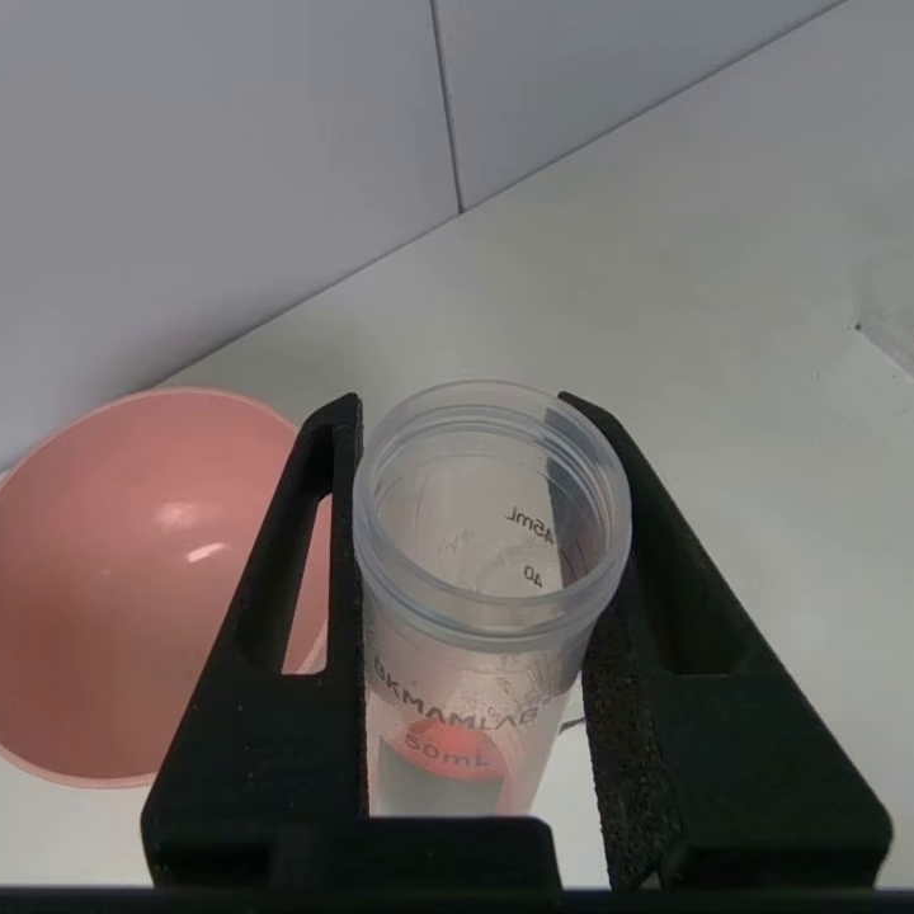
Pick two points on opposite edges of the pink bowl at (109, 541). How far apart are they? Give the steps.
Actual size ≈ 14.4 cm
Opposite edges: (15, 764), (174, 390)
Apparent size = √((174 - 15)² + (764 - 390)²) = 406 px
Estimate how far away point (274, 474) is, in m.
0.33
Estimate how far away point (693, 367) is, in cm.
37.8
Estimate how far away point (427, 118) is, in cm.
38.9
